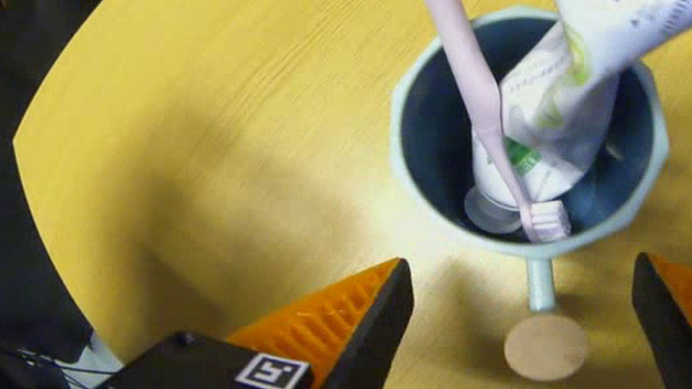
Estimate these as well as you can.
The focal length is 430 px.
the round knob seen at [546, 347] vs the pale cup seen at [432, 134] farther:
The pale cup
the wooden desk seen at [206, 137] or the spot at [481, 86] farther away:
The wooden desk seen at [206, 137]
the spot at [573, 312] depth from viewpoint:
17.4 cm
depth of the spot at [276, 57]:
26.2 cm
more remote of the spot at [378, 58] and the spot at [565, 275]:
The spot at [378, 58]
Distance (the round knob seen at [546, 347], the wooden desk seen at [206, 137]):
23.9 cm
